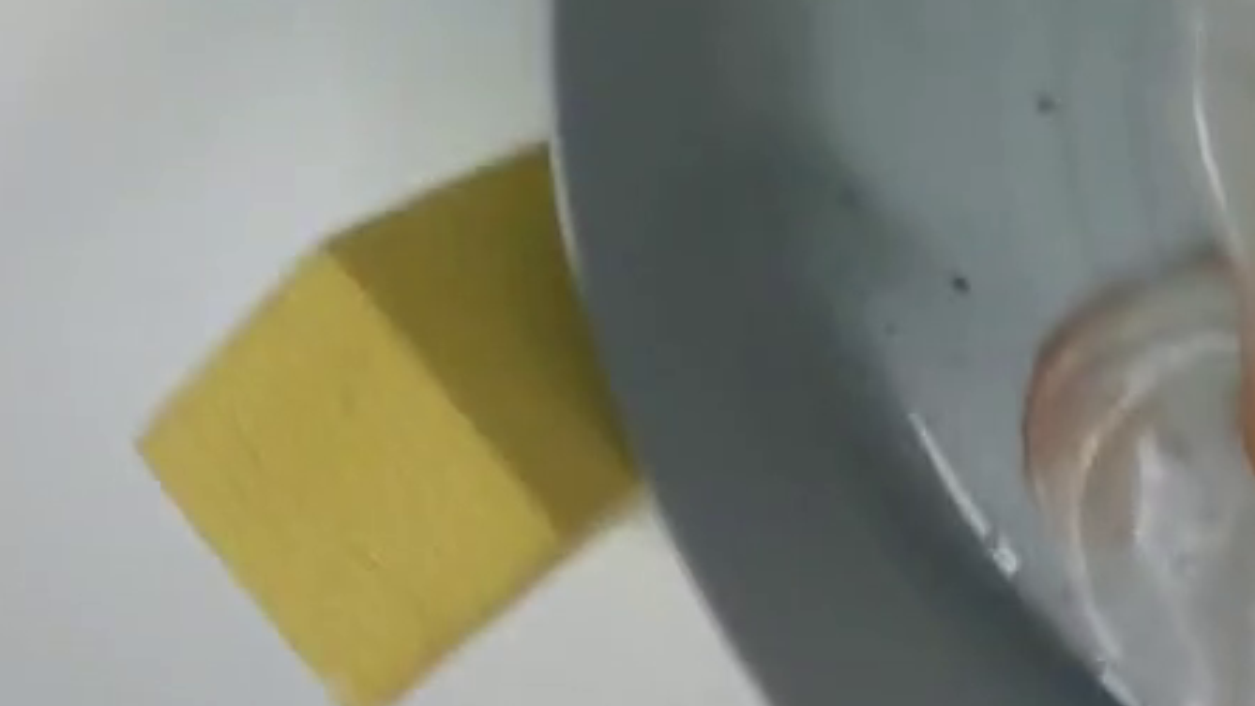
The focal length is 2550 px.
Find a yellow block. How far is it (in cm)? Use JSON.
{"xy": [381, 448], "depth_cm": 22.9}
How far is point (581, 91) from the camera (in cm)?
23.0
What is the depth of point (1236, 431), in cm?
22.0
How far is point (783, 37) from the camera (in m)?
0.23
